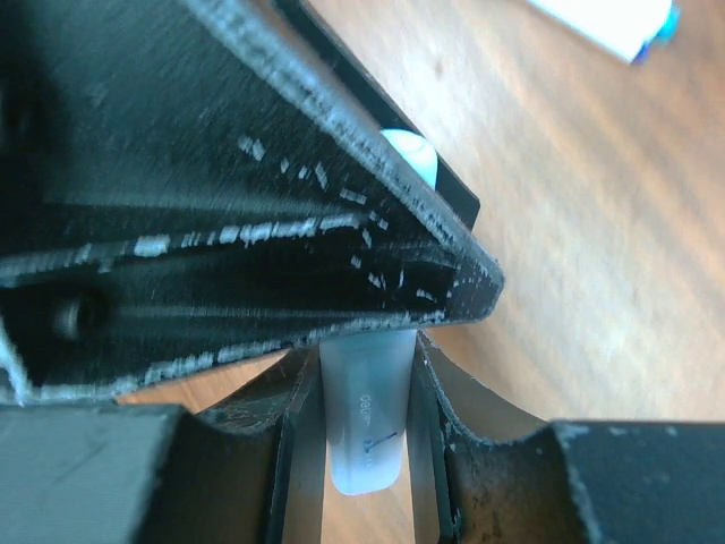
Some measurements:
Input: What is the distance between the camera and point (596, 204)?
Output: around 21.8 cm
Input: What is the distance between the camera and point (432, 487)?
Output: around 7.3 cm
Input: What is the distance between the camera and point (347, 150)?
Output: around 6.2 cm
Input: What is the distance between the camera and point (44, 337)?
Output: around 6.1 cm
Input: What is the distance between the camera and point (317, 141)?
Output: around 6.1 cm
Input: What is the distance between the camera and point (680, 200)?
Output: around 20.8 cm
